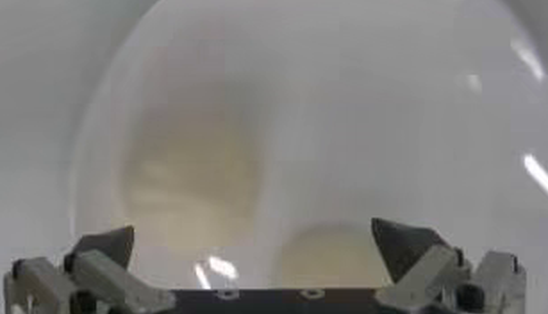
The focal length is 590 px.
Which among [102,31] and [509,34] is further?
[509,34]

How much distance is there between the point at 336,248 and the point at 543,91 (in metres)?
0.16

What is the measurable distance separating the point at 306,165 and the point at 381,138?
0.05m

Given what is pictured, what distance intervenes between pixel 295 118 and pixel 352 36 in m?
0.06

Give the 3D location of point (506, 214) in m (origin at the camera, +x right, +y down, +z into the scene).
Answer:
(0.149, 0.036, 0.396)

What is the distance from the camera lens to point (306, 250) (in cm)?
37.2

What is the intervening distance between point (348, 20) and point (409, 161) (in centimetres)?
9.8

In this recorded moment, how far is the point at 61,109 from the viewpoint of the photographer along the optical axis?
32.9 cm

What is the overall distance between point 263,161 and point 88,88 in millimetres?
112

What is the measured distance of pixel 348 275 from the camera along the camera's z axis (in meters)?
0.38

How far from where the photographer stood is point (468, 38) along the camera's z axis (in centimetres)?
36.8

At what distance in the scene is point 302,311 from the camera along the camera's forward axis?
0.536 ft

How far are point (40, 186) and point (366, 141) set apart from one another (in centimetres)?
19.8

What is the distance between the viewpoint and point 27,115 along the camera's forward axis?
1.067 ft

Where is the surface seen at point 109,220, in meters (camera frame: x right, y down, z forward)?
(-0.093, 0.035, 0.330)

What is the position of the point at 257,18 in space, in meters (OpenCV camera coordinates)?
(-0.010, -0.081, 0.338)

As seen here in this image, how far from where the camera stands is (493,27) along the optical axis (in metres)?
0.36

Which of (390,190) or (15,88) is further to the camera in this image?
(390,190)

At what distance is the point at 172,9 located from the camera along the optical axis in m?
0.32

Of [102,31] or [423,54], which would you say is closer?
[102,31]

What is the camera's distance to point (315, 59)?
0.36 metres
